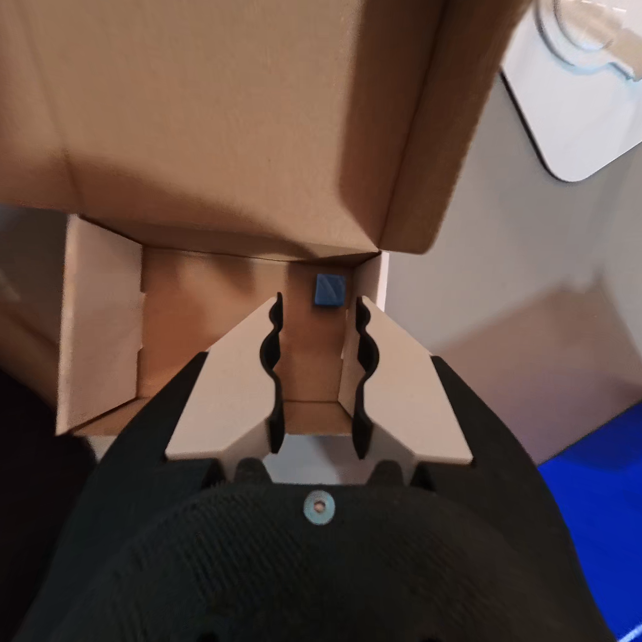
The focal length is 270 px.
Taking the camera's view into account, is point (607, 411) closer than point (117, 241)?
No

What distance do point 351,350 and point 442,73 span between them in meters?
0.141

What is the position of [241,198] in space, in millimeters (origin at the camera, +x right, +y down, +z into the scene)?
(-37, -57, 124)

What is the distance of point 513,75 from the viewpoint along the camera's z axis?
0.210 meters

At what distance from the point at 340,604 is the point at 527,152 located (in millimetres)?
303

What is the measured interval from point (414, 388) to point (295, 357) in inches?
4.92

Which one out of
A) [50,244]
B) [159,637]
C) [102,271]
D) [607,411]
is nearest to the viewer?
[159,637]

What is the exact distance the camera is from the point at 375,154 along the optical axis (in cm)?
12.0

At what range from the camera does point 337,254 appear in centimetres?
16.0

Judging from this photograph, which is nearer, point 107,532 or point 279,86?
point 107,532

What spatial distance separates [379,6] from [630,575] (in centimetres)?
29.1

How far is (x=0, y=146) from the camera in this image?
0.100 metres

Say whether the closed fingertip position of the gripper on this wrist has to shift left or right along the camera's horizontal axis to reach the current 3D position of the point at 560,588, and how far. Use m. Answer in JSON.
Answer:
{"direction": "right", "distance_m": 0.039}

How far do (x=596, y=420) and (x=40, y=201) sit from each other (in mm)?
414

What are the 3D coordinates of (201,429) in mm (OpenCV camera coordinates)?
(-30, 27, 68)

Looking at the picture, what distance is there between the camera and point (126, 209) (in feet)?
0.400

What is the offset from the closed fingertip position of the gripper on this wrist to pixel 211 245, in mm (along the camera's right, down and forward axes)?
(-66, -31, 8)

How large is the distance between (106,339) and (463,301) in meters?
0.243

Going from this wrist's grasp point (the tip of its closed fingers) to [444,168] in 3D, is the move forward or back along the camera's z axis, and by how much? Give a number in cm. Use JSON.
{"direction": "back", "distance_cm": 5.9}

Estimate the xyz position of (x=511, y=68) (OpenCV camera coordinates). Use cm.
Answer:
(14.8, -19.6, 20.9)

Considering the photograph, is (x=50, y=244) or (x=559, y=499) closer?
(x=50, y=244)

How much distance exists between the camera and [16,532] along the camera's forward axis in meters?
0.179

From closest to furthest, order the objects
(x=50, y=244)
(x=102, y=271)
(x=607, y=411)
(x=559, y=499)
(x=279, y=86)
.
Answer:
(x=279, y=86)
(x=102, y=271)
(x=50, y=244)
(x=559, y=499)
(x=607, y=411)

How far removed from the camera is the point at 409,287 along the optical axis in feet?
0.688

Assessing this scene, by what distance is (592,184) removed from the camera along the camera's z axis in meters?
0.230

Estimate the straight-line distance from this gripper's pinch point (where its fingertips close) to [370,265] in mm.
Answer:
37

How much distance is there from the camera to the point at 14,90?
0.095 meters
